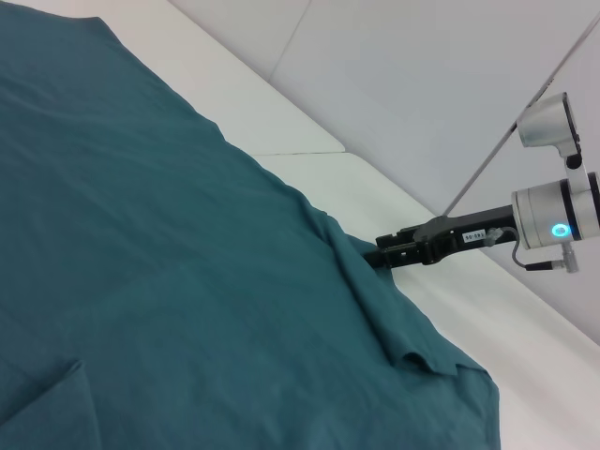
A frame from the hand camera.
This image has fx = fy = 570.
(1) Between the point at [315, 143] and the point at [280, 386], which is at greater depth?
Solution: the point at [315, 143]
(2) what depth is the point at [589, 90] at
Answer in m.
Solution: approximately 0.745 m
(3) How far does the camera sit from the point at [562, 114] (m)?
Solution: approximately 0.470 m
